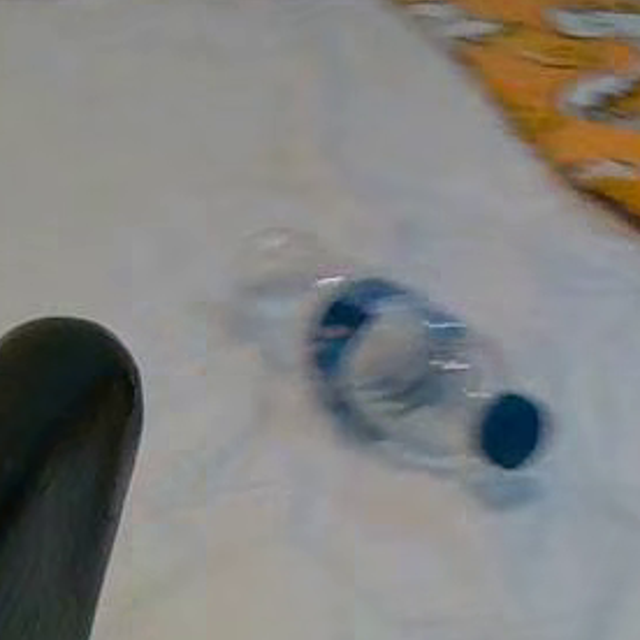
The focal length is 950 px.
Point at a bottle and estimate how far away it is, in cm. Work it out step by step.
Pixel: (397, 367)
Opposite edges: (350, 430), (421, 297)
Apparent size = sqrt((421 - 350)**2 + (430 - 297)**2) = 151 px
True size ~ 6.5 cm
Distance = focal length * true size / apparent size = 950 * 6.5 / 151 = 40.9 cm
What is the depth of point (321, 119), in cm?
76.6
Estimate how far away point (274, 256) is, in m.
0.554
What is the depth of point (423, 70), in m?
0.889
